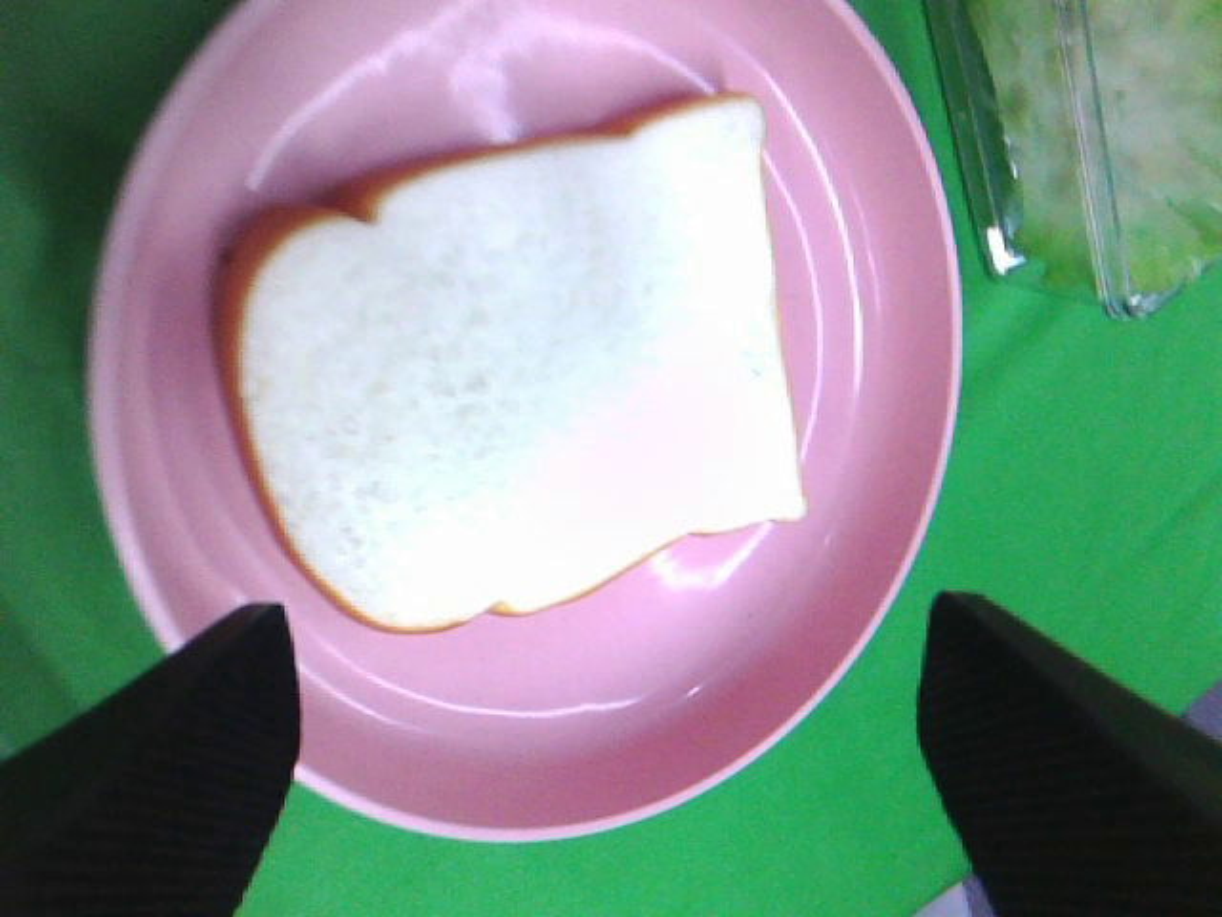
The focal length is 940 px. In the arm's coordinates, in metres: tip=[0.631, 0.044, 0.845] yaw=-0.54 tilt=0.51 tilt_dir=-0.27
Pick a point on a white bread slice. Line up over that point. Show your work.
White bread slice: pixel (503, 362)
Where the gripper would land: (400, 482)
Error right in the image ≈ 0.021 m
Error up in the image ≈ 0.025 m
Image right, in the arm's axes = (cos(yaw), sin(yaw)) = (cos(-0.54), sin(-0.54)) = (0.858, -0.514)
Image up, in the arm's axes = (-sin(yaw), cos(yaw)) = (0.514, 0.858)
Move = error right × image right + error up × image up = 0.021 × (0.858, -0.514) + 0.025 × (0.514, 0.858) = (0.031, 0.011) m
Target = tip + move = (0.631, 0.044) + (0.031, 0.011) = (0.662, 0.055) m
Distance to move = √(0.031² + 0.011²) = 0.033 m
Lined up to begin with (within 0.02 m)? 0.033 ≥ 0.02, so no
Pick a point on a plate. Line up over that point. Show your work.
Plate: pixel (579, 717)
Where the gripper would land: (400, 482)
Error right in the image ≈ 0.050 m
Error up in the image ≈ -0.074 m
Image right, in the arm's axes = (cos(yaw), sin(yaw)) = (cos(-0.54), sin(-0.54)) = (0.858, -0.514)
Image up, in the arm's axes = (-sin(yaw), cos(yaw)) = (0.514, 0.858)
Move = error right × image right + error up × image up = 0.050 × (0.858, -0.514) + (-0.074) × (0.514, 0.858) = (0.005, -0.089) m
Target = tip + move = (0.631, 0.044) + (0.005, -0.089) = (0.636, -0.045) m
Distance to move = √(0.005² + (-0.089)²) = 0.089 m
Lined up to begin with (within 0.02 m)? 0.089 ≥ 0.02, so no
